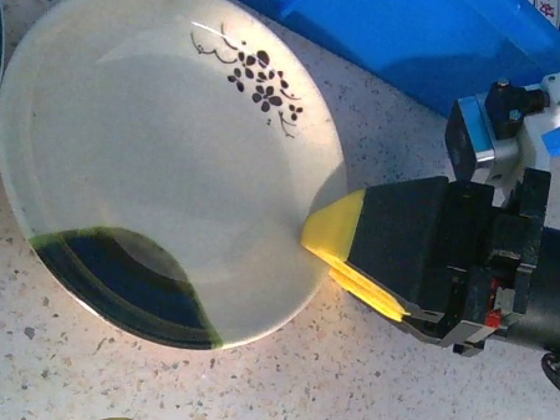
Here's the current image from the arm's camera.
the white plate at <171, 155> real width	5.8 inches
